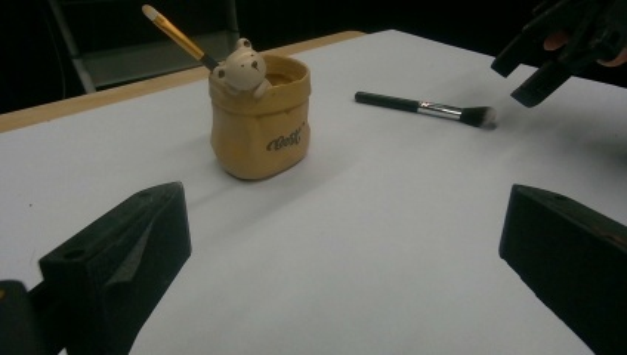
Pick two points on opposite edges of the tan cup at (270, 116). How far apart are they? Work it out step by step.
True size ≈ 7.2 cm
Opposite edges: (213, 116), (306, 116)
Size in pixels = 306 - 213 = 93 px
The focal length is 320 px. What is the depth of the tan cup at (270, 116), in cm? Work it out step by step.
Distance = focal length · true size / size in pixels = 320 · 7.2 / 93 = 24.8 cm
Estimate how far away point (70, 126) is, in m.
0.322
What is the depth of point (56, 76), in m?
1.369
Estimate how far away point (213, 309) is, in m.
0.175
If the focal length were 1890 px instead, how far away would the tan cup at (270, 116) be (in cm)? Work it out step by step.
Distance = focal length · true size / size in pixels = 1890 · 7.2 / 93 = 146.3 cm
